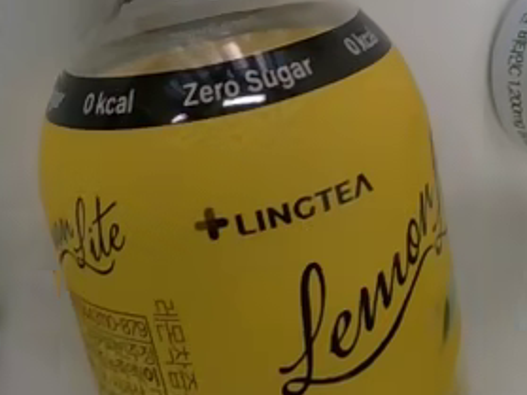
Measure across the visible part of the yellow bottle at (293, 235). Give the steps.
Real size ~ 5.7 cm
Edges: (62, 270), (441, 213)
Size in pixels = sqrt((441 - 62)**2 + (270 - 213)**2) = 383 px
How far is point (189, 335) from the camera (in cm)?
9.7
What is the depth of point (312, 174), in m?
0.094
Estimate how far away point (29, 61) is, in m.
0.139
